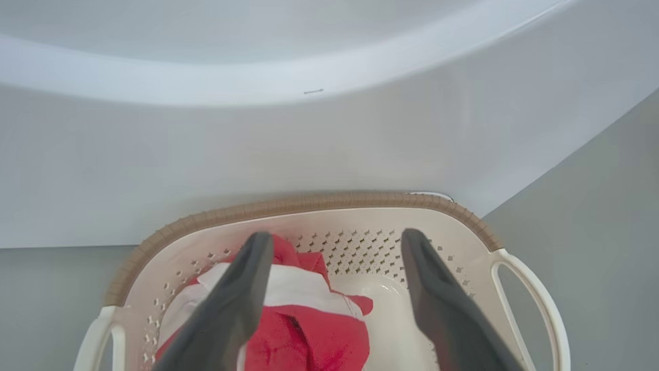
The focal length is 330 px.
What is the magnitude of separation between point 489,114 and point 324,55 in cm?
9.4

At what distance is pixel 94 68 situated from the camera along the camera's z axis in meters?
0.14

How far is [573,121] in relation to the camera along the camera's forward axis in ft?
0.61

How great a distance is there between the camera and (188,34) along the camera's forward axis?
0.441 feet

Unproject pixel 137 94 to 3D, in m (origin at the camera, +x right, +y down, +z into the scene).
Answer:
(-0.085, -0.040, 0.147)

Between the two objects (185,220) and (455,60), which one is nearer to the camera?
(455,60)

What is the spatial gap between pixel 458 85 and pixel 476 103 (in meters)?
0.02

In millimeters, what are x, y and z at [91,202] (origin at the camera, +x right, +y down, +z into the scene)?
(-151, 11, 210)

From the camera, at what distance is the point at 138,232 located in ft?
0.84

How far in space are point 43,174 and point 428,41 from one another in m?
0.21

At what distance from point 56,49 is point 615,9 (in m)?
0.22

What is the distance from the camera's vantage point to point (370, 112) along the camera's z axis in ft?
0.54

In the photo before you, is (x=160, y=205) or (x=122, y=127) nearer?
(x=122, y=127)

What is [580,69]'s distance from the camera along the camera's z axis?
0.15 m

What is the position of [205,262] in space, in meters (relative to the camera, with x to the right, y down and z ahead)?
(-0.090, 0.056, 0.242)

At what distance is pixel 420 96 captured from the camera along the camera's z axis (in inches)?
6.22

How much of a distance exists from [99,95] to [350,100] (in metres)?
0.11

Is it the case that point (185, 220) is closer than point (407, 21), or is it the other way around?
point (407, 21)

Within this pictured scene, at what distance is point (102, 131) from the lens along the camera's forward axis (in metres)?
0.16

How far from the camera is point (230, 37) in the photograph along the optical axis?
0.14m

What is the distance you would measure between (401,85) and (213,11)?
8.4 cm
